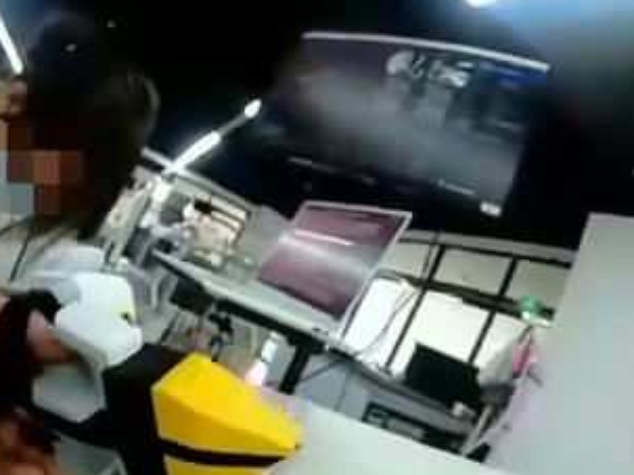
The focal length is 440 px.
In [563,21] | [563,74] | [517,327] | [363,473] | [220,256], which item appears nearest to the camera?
[363,473]

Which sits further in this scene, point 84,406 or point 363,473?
point 363,473

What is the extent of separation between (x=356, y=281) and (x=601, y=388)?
98.90 inches

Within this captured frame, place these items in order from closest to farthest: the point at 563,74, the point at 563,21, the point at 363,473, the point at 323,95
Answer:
the point at 363,473 → the point at 323,95 → the point at 563,21 → the point at 563,74

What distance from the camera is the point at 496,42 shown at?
2336 mm

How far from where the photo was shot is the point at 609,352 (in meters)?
2.393

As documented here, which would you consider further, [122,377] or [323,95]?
[323,95]

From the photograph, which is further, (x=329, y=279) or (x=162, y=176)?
(x=162, y=176)

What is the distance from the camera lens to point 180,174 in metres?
5.448

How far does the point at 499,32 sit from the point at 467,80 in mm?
1875

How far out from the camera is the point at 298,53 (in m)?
1.067

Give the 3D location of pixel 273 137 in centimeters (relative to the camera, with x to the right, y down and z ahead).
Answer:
(-9.7, -23.3, 99.4)

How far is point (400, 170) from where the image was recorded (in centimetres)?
80.9

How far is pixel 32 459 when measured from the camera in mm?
136

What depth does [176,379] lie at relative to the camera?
0.373 ft

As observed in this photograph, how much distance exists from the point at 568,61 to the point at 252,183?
4.145 meters

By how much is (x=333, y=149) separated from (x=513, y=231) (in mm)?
3666

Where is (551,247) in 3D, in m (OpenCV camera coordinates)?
(2.237, -0.007, 3.842)

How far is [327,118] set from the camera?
3.085 feet

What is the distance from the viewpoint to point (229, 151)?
5.561m

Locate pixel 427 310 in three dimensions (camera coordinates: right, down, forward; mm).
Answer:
(1193, 756, 4595)

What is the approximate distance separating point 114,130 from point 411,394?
2.454 metres

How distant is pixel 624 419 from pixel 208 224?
4.742m
